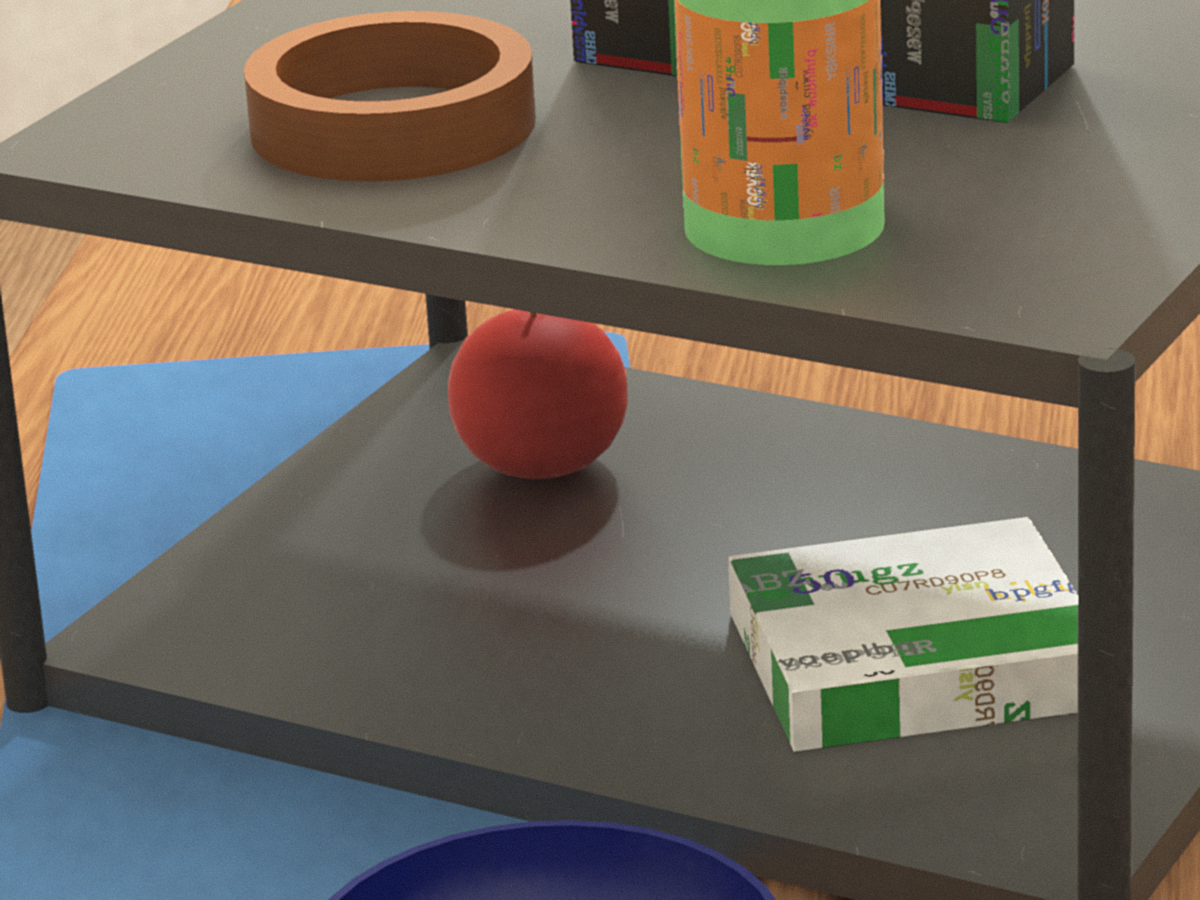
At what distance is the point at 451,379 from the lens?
1540 millimetres

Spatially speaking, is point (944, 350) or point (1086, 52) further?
point (1086, 52)

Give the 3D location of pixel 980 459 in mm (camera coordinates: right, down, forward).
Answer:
(146, 4, 1550)

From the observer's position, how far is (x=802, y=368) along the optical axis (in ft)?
5.51

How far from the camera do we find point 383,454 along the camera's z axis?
158.1 cm

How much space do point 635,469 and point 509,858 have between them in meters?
0.31

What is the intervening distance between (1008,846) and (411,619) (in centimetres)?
26.3

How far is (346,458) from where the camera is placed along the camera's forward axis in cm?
157.9

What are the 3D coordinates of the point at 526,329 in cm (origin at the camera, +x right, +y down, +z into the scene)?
(-2.8, -4.6, 152.8)

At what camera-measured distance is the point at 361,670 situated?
56.09 inches

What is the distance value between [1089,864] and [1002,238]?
0.20 metres

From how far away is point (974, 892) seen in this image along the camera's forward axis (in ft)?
4.21

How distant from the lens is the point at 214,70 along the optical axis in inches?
56.38

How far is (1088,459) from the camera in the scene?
1.19 meters

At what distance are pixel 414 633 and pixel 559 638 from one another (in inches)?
2.08

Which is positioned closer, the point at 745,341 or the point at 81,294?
the point at 745,341

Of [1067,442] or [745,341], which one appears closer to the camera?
[745,341]
